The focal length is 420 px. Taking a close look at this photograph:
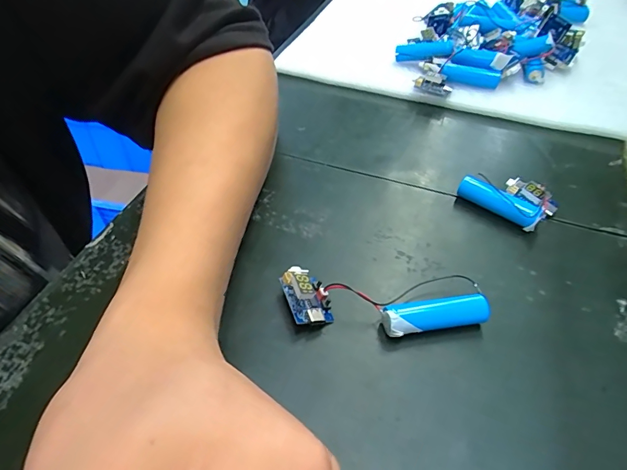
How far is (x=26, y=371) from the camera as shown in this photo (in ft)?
0.616

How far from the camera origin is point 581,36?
1.296 feet

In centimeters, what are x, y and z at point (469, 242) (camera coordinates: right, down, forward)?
(9.2, 0.4, 24.7)

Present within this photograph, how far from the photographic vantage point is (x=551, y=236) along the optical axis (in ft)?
0.836

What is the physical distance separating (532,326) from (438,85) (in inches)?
8.52

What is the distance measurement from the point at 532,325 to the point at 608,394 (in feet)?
0.134

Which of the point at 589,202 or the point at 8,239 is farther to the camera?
the point at 589,202

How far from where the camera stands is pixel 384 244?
0.802 ft

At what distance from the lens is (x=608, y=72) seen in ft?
1.240

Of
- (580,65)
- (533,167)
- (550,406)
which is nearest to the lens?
(550,406)

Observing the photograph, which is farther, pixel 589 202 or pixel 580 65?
pixel 580 65

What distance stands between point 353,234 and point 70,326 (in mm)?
156

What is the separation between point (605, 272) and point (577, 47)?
275 mm

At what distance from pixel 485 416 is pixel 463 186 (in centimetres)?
14.3

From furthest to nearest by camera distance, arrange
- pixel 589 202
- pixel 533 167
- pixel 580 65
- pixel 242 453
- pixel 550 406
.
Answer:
pixel 580 65 > pixel 533 167 > pixel 589 202 > pixel 550 406 > pixel 242 453

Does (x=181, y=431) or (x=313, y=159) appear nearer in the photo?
(x=181, y=431)

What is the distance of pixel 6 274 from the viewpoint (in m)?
0.241

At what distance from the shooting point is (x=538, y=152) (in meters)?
0.312

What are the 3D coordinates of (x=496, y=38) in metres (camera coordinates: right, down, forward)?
(0.167, -0.179, 0.380)

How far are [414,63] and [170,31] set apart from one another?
0.240 metres

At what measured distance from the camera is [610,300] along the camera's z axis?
0.220 m

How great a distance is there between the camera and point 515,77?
0.366m

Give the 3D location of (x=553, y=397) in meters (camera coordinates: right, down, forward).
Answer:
(0.106, 0.072, 0.185)
